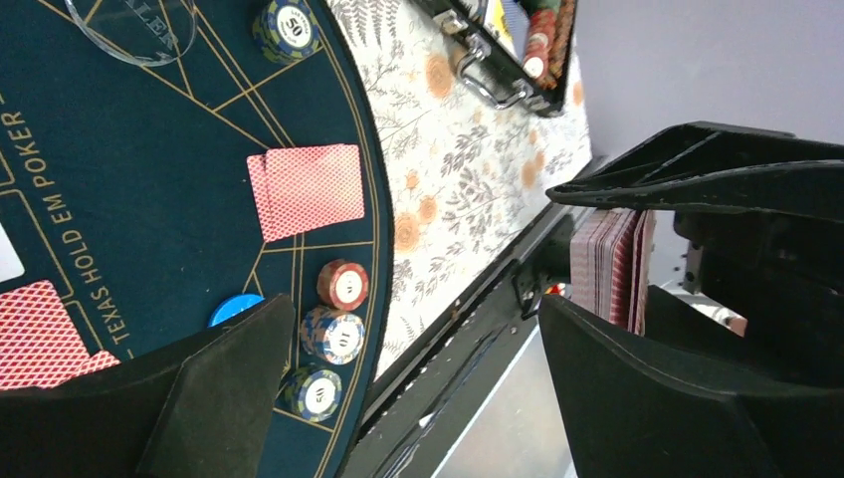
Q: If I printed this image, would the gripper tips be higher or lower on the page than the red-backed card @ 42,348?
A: higher
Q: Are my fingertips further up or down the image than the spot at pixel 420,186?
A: down
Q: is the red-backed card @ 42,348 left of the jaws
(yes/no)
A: yes
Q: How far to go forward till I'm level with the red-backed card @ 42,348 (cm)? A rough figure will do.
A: 2 cm
